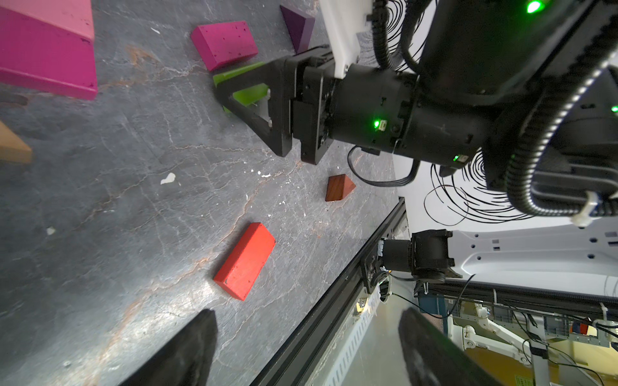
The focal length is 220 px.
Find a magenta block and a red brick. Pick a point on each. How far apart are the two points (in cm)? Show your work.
Magenta block: at (224, 42), depth ≈ 19.2 cm
Red brick: at (239, 272), depth ≈ 18.5 cm
Offset in the image plane ≈ 19.0 cm
Depth offset = 19.2 - 18.5 = 0.7 cm
Total distance = √(offset in the image plane² + depth offset²) = √(19.0² + 0.7²) = 19.0 cm
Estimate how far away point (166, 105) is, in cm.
16.3
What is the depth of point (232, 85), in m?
0.175
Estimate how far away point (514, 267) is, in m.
0.313
